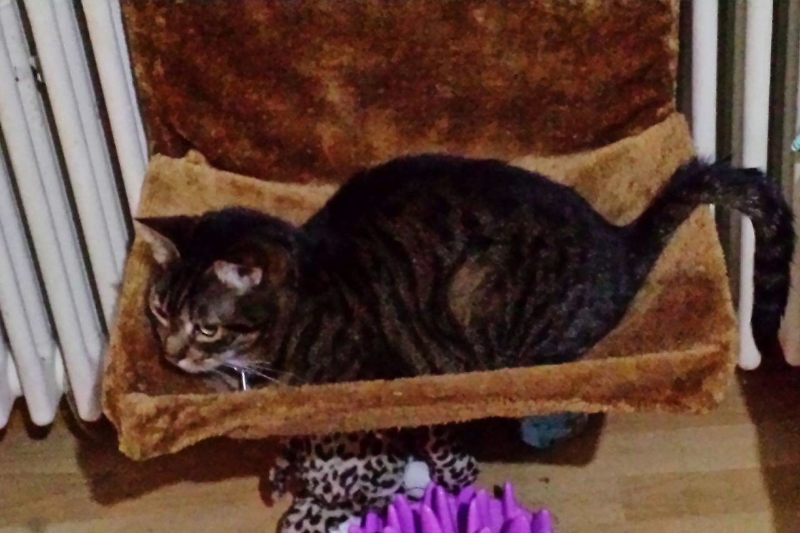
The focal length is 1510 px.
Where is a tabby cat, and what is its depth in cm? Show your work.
Pixel: (435, 270)
Endpoints: (152, 303), (790, 236)
Span in pixels = √((790 - 152)² + (303 - 236)²) = 642 px
Real span ≈ 47.0 cm
Distance = focal length · real span / span in pixels = 1510 · 47.0 / 642 = 110.5 cm
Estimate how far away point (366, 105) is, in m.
1.173
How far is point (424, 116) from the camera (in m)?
1.182
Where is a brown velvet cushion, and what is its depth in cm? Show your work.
Pixel: (608, 378)
Endpoints: (109, 359), (728, 292)
Span in pixels = √((728 - 109)² + (359 - 292)²) = 623 px
Real span ≈ 42.9 cm
Distance = focal length · real span / span in pixels = 1510 · 42.9 / 623 = 104.0 cm
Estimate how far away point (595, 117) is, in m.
1.182
